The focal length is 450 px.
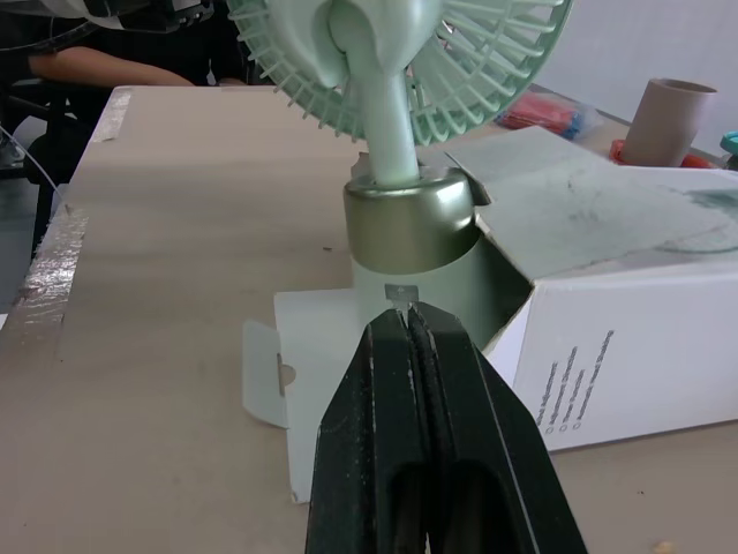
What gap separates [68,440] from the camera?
0.632 ft

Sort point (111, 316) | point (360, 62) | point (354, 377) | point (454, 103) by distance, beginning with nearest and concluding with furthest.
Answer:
point (354, 377)
point (360, 62)
point (454, 103)
point (111, 316)

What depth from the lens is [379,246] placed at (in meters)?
0.192

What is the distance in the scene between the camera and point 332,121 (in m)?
0.177

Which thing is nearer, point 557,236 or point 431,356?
point 431,356

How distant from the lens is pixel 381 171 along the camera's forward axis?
177 millimetres

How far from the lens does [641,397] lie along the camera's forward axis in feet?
0.639

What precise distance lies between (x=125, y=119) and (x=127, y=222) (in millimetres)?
271

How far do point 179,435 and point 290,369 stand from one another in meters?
0.061

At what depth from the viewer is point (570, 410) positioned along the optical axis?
0.189 meters

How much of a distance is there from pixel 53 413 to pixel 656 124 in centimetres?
60.2

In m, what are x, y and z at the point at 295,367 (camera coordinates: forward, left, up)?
(0.239, 0.040, -0.047)

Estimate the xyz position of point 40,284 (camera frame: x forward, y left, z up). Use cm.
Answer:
(27.6, 20.5, -0.3)

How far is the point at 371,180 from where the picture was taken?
0.188m

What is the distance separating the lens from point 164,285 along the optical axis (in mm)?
286

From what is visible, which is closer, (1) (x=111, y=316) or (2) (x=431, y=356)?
(2) (x=431, y=356)

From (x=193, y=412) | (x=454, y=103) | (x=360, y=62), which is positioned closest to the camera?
(x=360, y=62)

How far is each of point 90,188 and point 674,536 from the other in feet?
1.490

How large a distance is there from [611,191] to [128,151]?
448mm

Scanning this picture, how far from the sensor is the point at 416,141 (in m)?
0.181

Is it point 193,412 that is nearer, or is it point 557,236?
point 557,236

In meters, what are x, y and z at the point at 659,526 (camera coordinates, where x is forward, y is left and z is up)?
(0.177, -0.114, -0.098)

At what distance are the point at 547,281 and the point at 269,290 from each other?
186 millimetres
